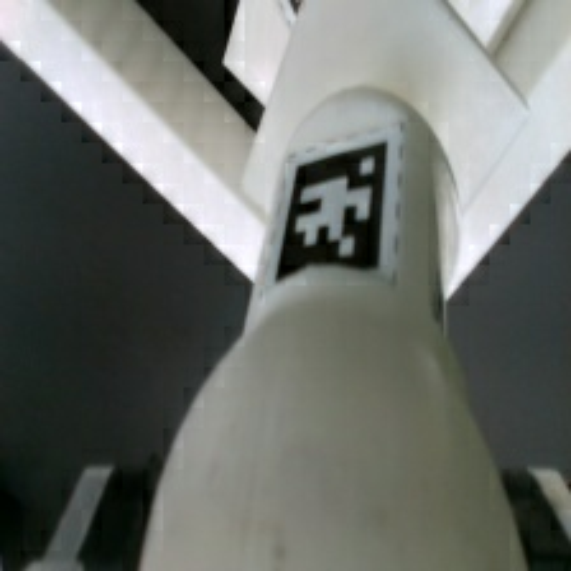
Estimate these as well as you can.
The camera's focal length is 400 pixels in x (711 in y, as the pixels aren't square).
Could you tell me how far apart pixel (500, 401) and pixel (166, 215) really are?
8.0 inches

what depth is pixel (166, 215) at
8.6 inches

Range to pixel (31, 521)?
15.9 inches

depth from camera for pixel (233, 230)
6.8 inches

How far away from the viewer does pixel (87, 67) sit?
6.0 inches

What's the camera depth reading for pixel (500, 401)?
9.5 inches

